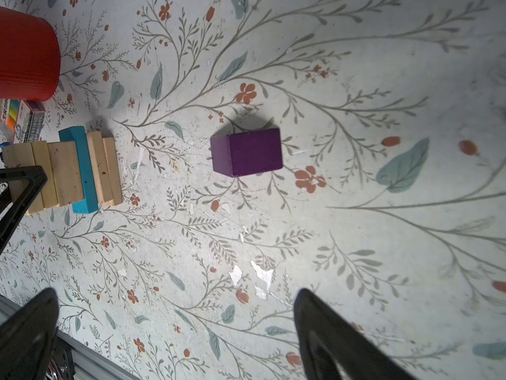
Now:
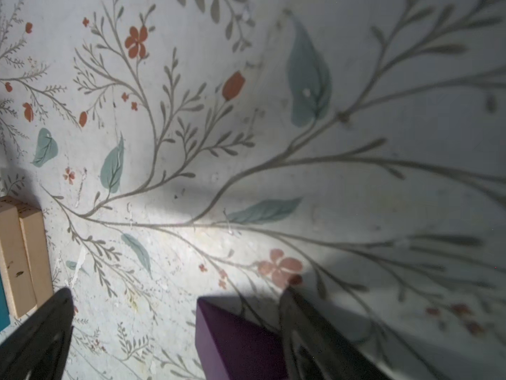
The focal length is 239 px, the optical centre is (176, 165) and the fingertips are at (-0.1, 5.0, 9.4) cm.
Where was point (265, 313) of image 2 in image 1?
[244, 123]
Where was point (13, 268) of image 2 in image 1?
[100, 168]
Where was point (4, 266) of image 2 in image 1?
[95, 165]
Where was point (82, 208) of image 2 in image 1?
[140, 120]
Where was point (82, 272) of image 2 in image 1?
[141, 167]
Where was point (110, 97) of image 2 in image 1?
[153, 45]
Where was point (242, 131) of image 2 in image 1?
[217, 32]
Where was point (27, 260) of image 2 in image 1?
[107, 166]
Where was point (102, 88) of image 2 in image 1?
[148, 42]
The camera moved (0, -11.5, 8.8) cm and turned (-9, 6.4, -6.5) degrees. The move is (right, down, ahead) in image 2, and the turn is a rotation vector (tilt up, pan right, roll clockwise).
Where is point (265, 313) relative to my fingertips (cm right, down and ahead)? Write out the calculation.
Match in image 1: (244, 123)
Lens distortion: small
Corrected for the turn = (244, 123) rotated by (9, -6.4, 6.5) degrees = (224, 91)
Shift in y = 91 − 313 = -222 px
Pixels from centre = 91 − 165 = -74 px
Depth = (focal length × move down − pixels from centre × move ahead) ÷ shift = (239 × (-11.5) − (-74) × 8.8) ÷ (-222) = (-2748.5 − (-651.2)) ÷ (-222) = -2097.3 ÷ (-222) = 9.4 cm
Right of the camera ≈ 3.5 cm
Down from the camera ≈ 5.5 cm
From the fingertips = (right, down, depth) − fingertips = (3.5, 5.5, 9.4) − (-0.1, 5.0, 9.4) = (3.6, 0.5, 0.0) cm
Between the fingers? maybe
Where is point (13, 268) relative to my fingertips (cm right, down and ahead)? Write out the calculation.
Match in image 1: (100, 168)
Lens distortion: small
Corrected for the turn = (100, 168) rotated by (9, -6.4, 6.5) degrees = (70, 119)
Shift in y = 119 − 268 = -149 px
Pixels from centre = 119 − 165 = -46 px
Depth = (focal length × move down − pixels from centre × move ahead) ÷ shift = (239 × (-11.5) − (-46) × 8.8) ÷ (-149) = (-2748.5 − (-404.8)) ÷ (-149) = -2343.7 ÷ (-149) = 15.7 cm
Right of the camera ≈ -10.7 cm
Down from the camera ≈ 6.3 cm
From the fingertips = (right, down, depth) − fingertips = (-10.7, 6.3, 15.7) − (-0.1, 5.0, 9.4) = (-10.6, 1.3, 6.3) cm
Between the fingers? no
